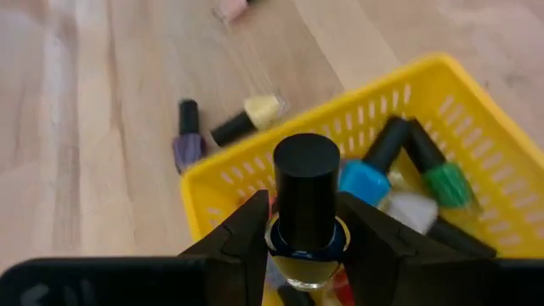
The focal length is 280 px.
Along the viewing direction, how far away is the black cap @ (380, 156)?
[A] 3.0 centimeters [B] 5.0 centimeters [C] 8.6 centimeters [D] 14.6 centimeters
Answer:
D
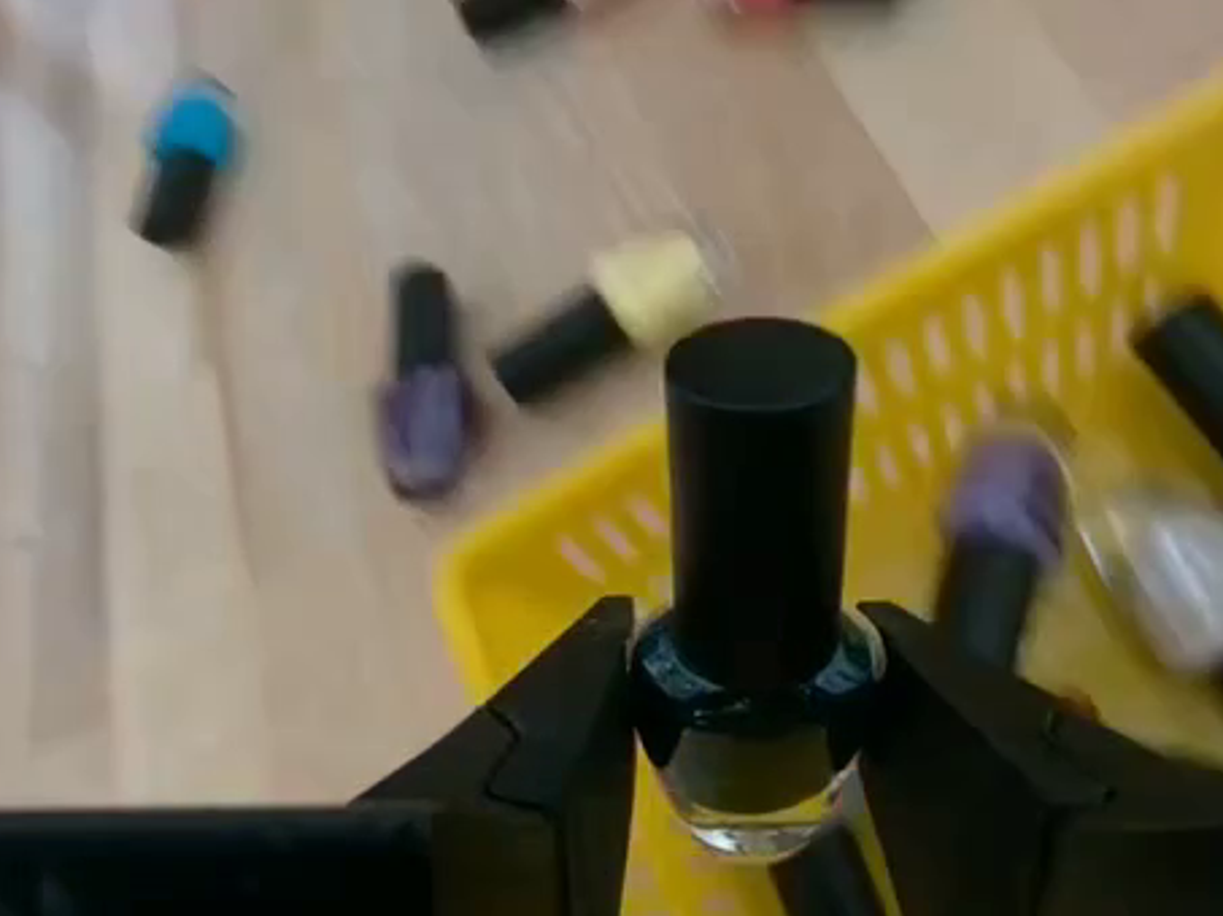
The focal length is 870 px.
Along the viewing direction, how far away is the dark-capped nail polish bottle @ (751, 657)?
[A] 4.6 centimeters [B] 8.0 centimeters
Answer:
B
